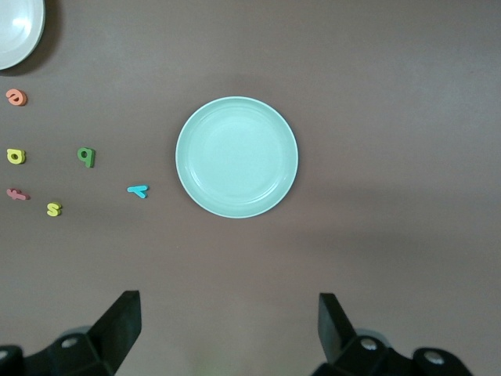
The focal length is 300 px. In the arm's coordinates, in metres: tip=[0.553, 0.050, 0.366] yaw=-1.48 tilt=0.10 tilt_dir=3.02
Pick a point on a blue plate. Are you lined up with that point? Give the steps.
Blue plate: pixel (237, 148)
Where the gripper would land: (248, 178)
Offset right in the image ≈ -0.017 m
Offset up in the image ≈ 0.051 m
Image right, in the arm's axes = (cos(yaw), sin(yaw)) = (cos(-1.48), sin(-1.48)) = (0.091, -0.996)
Image up, in the arm's axes = (-sin(yaw), cos(yaw)) = (0.996, 0.091)
Move = offset right * image right + offset up * image up = -0.017 * (0.091, -0.996) + 0.051 * (0.996, 0.091) = (0.049, 0.022) m
New position = tip + move = (0.553, 0.050) + (0.049, 0.022) = (0.602, 0.072) m
Distance to move = sqrt(0.049^2 + 0.022^2) = 0.054 m
Lined up (within 0.02 m)? 0.054 >= 0.02, so no
